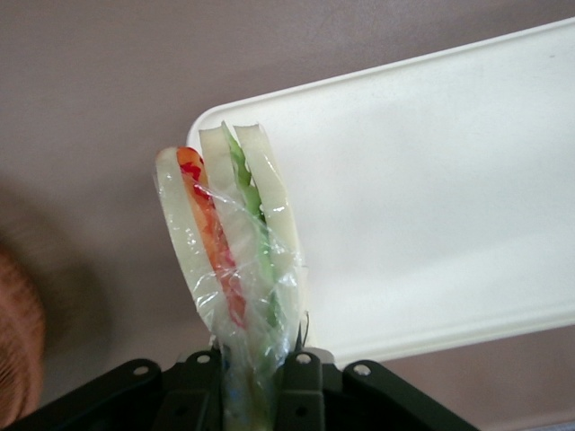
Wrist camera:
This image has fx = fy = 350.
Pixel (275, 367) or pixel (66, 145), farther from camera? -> pixel (66, 145)
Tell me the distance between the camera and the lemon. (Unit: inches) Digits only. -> Lemon not found
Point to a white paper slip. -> No white paper slip in this image
